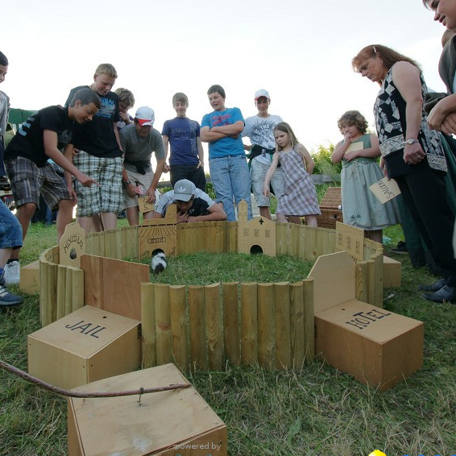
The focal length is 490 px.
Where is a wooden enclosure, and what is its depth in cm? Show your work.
Location: (214, 306)
Opposite edges: (40, 294), (381, 304)
Size in the image = √((381 - 40)² + (304 - 294)²) = 341 px
Actual size ≈ 142.2 cm
Depth = focal length · actual size / size in the image = 490 · 142.2 / 341 = 204.3 cm
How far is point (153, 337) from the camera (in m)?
2.067
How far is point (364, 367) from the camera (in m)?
1.941
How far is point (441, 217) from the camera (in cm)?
284.9
